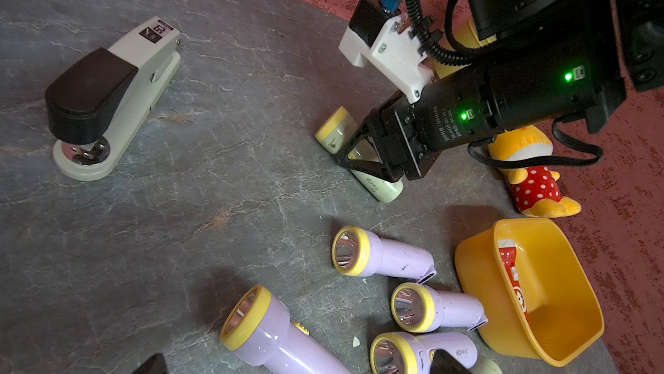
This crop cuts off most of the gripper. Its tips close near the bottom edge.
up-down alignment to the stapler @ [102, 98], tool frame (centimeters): up: 7
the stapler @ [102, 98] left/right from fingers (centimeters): left: 12
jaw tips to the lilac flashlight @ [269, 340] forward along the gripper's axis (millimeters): 60
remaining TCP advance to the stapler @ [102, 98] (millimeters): 113
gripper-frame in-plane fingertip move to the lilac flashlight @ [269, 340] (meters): left: 0.02 / down: 0.06
